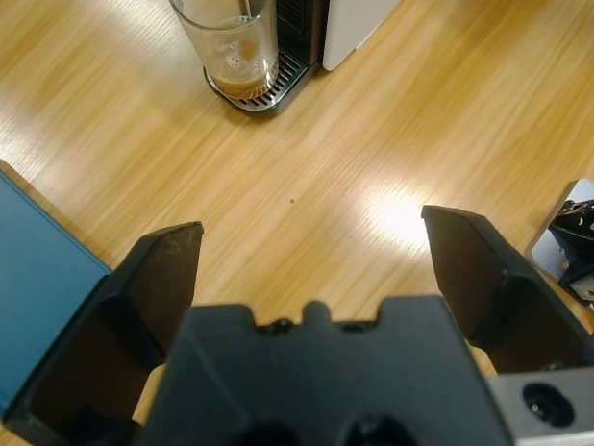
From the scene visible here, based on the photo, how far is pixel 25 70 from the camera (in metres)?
0.309

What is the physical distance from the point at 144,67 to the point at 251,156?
0.145m

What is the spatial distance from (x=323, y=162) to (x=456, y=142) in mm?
142

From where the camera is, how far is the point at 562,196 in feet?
0.957

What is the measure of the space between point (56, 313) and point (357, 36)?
39.3 cm

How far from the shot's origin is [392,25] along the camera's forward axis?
322 millimetres

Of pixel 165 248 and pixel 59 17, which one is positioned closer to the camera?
pixel 165 248

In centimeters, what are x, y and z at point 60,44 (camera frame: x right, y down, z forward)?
(-25.0, -18.8, 31.4)

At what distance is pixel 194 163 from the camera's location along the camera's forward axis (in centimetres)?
29.5

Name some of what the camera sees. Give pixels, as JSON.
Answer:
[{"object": "glass", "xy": [232, 40]}]

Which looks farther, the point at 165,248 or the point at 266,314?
the point at 266,314

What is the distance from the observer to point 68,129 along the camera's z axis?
0.299 metres

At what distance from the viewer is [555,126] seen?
30.5cm

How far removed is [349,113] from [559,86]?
0.243m

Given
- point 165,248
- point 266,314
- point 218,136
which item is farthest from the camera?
point 218,136

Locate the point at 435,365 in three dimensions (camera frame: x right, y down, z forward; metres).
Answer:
(0.022, 0.023, 0.043)

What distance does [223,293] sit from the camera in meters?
0.274

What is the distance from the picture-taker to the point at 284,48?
289 mm
